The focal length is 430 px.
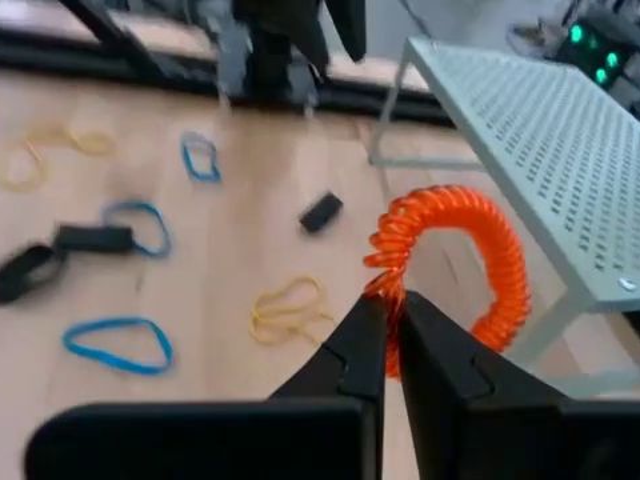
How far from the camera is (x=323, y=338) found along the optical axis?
35.1 centimetres

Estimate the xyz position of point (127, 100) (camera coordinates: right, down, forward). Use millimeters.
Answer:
(-220, -160, 512)

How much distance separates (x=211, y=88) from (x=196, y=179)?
0.516ft

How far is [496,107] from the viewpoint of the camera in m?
0.364

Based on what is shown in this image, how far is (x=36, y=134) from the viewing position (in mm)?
445

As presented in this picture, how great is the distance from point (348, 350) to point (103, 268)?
33.3 cm

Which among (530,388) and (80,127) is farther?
(80,127)

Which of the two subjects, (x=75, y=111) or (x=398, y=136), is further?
(x=398, y=136)

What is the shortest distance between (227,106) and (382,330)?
51.6 cm

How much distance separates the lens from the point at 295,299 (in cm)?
37.2

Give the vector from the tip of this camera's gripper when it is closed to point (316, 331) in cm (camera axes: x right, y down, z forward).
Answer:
(-2.1, 5.6, 24.6)

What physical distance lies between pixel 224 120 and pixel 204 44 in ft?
0.589

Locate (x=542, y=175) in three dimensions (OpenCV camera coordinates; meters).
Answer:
(0.160, -0.047, 0.300)

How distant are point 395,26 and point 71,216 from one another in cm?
344.9

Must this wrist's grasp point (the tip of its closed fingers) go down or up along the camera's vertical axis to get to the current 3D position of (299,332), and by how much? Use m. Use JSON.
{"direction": "down", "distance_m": 0.056}

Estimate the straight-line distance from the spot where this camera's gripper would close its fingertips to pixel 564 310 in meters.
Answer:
0.188

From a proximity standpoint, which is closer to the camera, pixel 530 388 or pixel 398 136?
pixel 530 388

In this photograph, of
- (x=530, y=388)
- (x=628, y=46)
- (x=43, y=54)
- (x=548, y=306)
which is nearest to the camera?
(x=530, y=388)

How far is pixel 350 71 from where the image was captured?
0.660 meters

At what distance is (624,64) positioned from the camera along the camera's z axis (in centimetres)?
279.9

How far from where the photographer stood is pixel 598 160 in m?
0.338

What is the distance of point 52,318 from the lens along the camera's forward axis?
0.319 m

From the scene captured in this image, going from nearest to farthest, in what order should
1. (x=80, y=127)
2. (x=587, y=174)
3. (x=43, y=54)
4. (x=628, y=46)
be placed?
(x=587, y=174) < (x=80, y=127) < (x=43, y=54) < (x=628, y=46)

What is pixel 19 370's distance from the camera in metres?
0.291

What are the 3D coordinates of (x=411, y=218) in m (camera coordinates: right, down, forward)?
(0.023, -0.005, 0.107)

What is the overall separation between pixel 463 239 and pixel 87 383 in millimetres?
370

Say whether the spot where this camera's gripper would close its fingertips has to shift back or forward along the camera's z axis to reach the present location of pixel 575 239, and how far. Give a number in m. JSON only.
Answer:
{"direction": "forward", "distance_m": 0.148}
